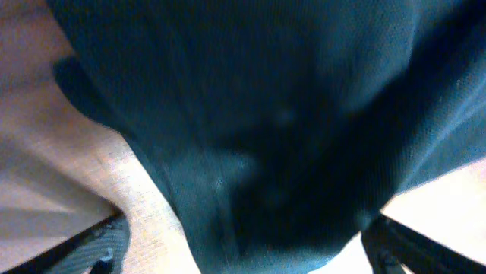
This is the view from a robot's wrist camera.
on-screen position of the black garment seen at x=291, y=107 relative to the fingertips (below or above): Above.
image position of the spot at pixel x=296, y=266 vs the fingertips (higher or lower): Lower.
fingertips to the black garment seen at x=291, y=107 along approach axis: 1.7 centimeters.
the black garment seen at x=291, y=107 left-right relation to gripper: Right.
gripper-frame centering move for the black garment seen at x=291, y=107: Right: 1.8 centimeters and up: 4.2 centimeters.
